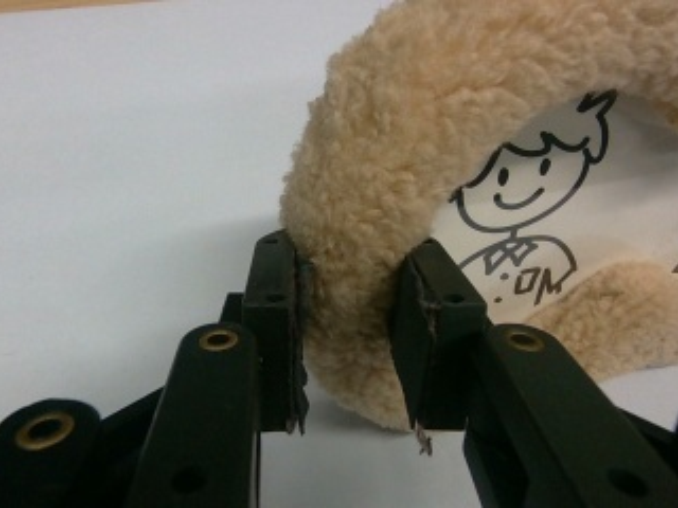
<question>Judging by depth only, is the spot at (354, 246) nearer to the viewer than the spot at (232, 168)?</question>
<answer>Yes</answer>
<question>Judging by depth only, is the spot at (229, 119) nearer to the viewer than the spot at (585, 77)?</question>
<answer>No</answer>
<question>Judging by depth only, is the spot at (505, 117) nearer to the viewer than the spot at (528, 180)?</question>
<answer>Yes</answer>
